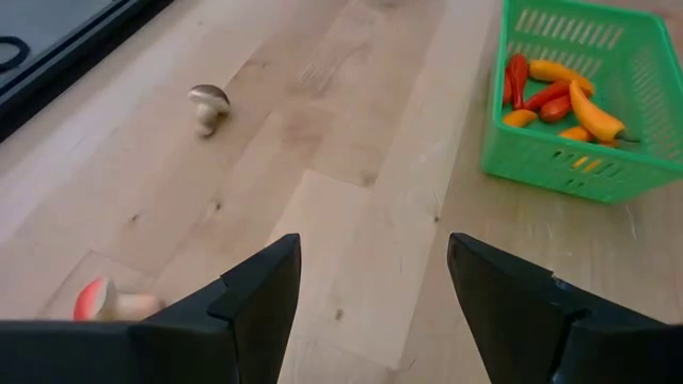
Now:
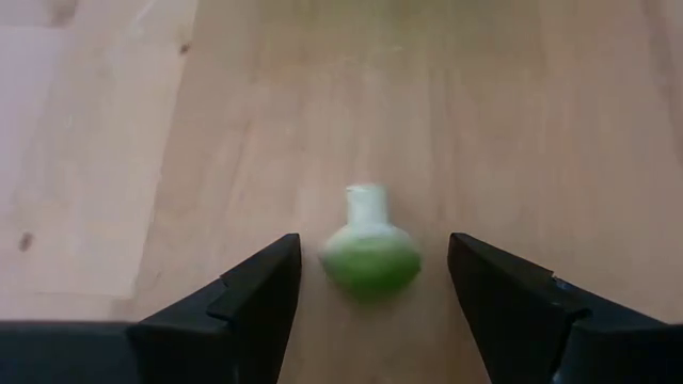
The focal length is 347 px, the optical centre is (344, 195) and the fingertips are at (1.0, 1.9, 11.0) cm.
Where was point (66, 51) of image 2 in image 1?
[368, 203]
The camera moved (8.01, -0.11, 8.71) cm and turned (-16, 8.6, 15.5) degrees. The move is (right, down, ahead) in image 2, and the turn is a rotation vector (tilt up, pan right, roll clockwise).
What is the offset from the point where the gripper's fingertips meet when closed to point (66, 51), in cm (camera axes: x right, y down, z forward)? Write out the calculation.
Match in image 1: (368, 203)
Lens distortion: small
Corrected for the turn = (368, 203) rotated by (16, -8.6, -15.5) degrees = (304, 105)
Disparity in x = 304 - 66 = 238 px
Pixels from centre = 304 - 344 = -40 px
Depth = (focal length · move right - pixels from centre · move ahead) / disparity = (347 · 8.01 - (-40) · 8.71) / 238 = (2779.47 - (-348.4)) / 238 = 3127.87 / 238 = 13.1 cm
Right of the camera = (x - centre x) · depth / focal length = (66 - 344) · 13.1 / 347 = -10.5 cm
Down from the camera = (y - centre y) · depth / focal length = (51 - 195) · 13.1 / 347 = -5.4 cm
From the fingertips = (right, down, depth) - fingertips = (-10.5, -5.4, 13.1) - (1.0, 1.9, 11.0) = (-11.5, -7.3, 2.1) cm
Between the fingers? no
